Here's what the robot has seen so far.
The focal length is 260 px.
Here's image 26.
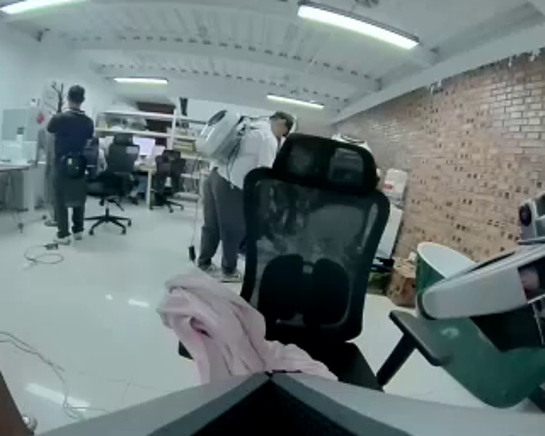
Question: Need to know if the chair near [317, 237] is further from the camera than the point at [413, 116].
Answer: no

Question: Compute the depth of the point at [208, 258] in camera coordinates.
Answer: approximately 89.1 in

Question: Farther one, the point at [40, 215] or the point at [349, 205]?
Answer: the point at [40, 215]

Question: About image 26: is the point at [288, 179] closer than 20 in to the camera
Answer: no

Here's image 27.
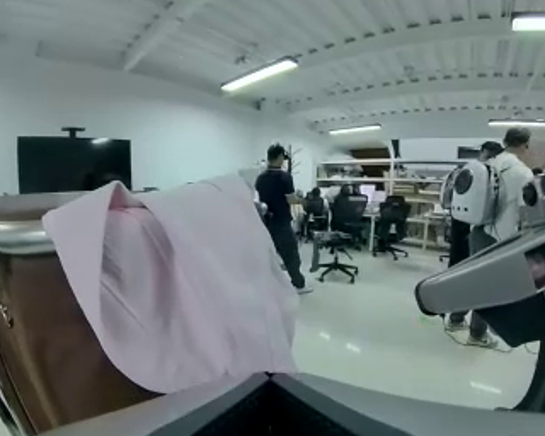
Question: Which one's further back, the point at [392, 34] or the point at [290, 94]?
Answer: the point at [290, 94]

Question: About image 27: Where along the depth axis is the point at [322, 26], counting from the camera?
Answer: approximately 96.5 in

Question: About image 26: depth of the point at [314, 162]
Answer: approximately 32.6 in

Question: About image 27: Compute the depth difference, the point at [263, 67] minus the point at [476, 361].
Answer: approximately 54.1 in

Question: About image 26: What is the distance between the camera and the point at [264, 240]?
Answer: approximately 32.9 in

